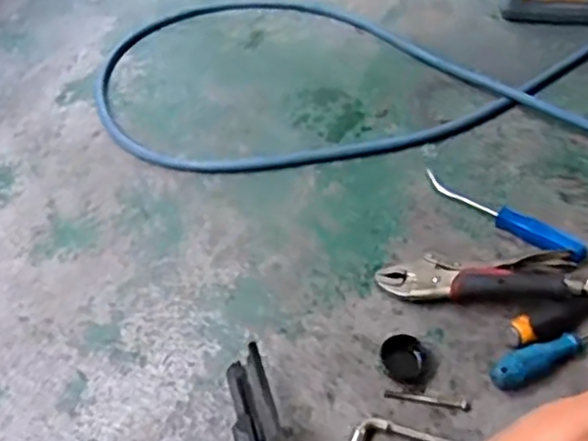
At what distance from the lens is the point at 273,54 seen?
1007mm

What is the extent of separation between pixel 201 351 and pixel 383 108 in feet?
1.307

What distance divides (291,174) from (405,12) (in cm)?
37.7

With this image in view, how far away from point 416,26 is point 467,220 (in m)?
0.383

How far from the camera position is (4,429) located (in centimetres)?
66.3

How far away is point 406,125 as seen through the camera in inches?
34.28

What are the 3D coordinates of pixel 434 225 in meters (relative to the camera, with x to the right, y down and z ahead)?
(0.163, 0.005, 0.773)

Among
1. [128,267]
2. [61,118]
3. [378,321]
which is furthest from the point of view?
[61,118]

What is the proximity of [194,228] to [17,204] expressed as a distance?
24.1 cm

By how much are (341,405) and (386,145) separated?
344 mm

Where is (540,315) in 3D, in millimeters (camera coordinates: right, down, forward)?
(247, 94, 666)

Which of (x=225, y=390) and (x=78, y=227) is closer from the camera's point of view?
(x=225, y=390)

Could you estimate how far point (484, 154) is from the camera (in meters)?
0.838

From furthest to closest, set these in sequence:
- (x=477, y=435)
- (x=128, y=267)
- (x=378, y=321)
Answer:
(x=128, y=267)
(x=378, y=321)
(x=477, y=435)

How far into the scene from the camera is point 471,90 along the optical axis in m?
0.903

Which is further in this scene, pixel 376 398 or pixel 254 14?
pixel 254 14

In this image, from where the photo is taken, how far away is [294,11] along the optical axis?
105.8 centimetres

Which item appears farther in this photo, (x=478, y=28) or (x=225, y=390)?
(x=478, y=28)

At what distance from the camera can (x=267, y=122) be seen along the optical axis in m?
0.901

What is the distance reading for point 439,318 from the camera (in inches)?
27.21

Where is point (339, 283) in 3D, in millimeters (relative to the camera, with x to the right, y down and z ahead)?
(51, 66, 729)

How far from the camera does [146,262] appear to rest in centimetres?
77.6

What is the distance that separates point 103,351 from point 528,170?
52.9cm
